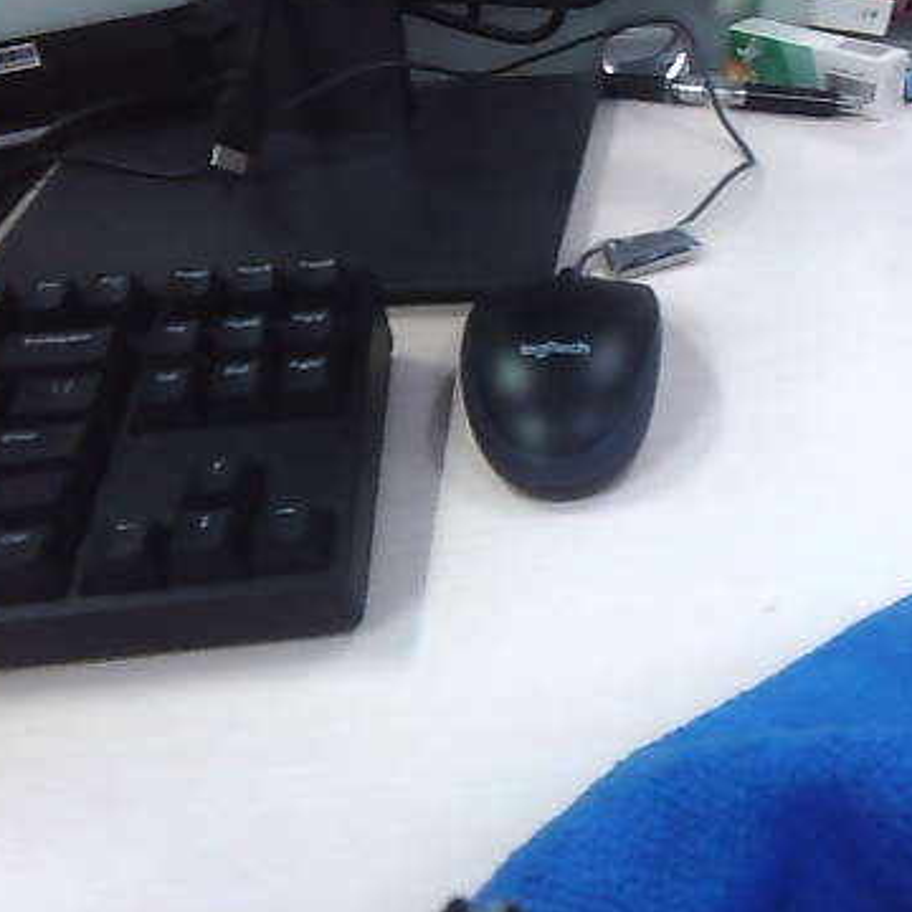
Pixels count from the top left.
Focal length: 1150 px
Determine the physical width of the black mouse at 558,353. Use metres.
approx. 0.056 m
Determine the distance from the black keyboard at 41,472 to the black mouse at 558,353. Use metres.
approx. 0.140 m
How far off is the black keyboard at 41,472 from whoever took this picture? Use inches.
approx. 11.8 in
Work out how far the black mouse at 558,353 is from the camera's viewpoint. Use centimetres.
approx. 33.0 cm
